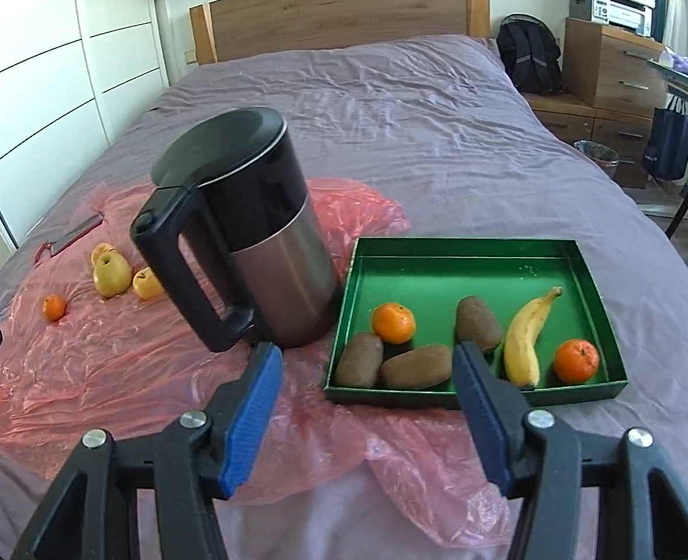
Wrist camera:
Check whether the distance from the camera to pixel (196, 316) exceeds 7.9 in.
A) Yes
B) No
A) Yes
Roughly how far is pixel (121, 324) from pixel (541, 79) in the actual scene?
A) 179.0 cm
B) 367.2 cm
A) 179.0 cm
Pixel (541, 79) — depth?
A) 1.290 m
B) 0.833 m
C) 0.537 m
A) 1.290 m
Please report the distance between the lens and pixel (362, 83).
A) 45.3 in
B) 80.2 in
A) 45.3 in
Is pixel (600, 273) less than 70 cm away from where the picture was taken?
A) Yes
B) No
A) Yes
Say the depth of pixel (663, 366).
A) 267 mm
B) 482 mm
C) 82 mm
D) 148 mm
A) 267 mm
